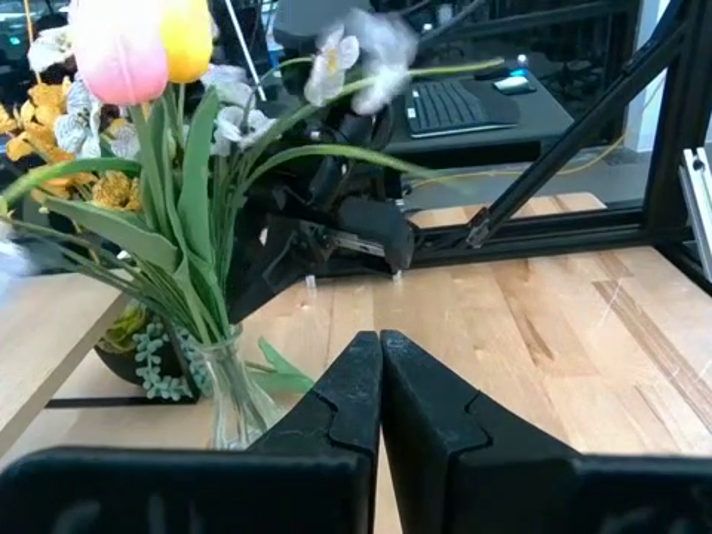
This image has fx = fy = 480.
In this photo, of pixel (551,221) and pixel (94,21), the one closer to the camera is pixel (94,21).
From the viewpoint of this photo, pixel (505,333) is 479 millimeters away.
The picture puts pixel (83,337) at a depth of 289 millimeters.
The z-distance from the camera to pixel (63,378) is 268 millimeters.
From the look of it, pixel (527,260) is 592 millimeters from the camera.
